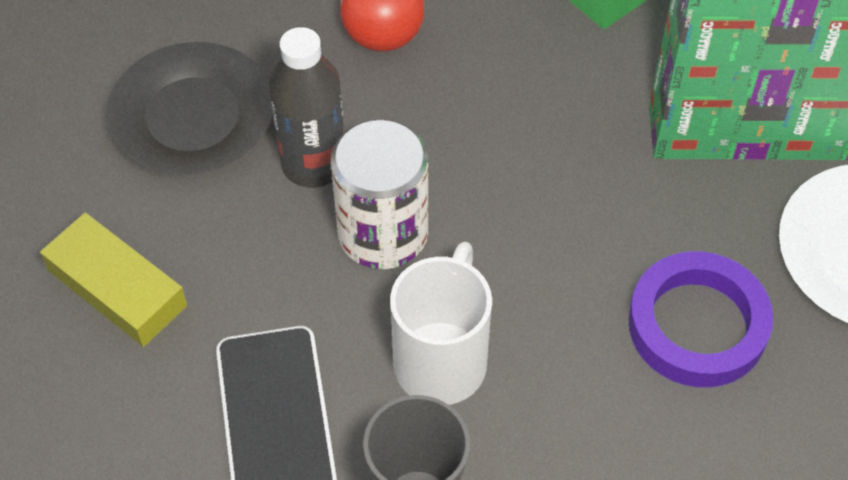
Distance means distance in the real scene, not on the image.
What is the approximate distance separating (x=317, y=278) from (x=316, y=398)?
0.112 meters

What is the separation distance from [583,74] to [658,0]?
0.114 m

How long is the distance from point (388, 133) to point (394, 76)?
0.182 metres

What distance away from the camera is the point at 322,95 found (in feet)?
3.693

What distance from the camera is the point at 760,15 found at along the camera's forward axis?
1077mm

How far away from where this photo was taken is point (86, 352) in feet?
3.717

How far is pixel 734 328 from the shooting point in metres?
1.144

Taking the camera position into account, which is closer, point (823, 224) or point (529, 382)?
point (529, 382)

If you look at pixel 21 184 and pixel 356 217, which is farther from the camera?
pixel 21 184

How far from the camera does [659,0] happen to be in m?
1.329

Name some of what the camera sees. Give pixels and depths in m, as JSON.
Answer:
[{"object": "bottle", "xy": [306, 109], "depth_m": 1.127}]

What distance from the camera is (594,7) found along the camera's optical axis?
4.269 feet

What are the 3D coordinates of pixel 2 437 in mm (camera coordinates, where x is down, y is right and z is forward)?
(149, -319, 1094)

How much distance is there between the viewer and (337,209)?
1.136m

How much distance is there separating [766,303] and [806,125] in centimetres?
16.4

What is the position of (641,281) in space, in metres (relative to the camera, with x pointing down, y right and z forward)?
(0.033, 0.171, 1.139)

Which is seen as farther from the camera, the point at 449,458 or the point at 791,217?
the point at 791,217

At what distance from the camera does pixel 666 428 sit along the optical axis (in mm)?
1097
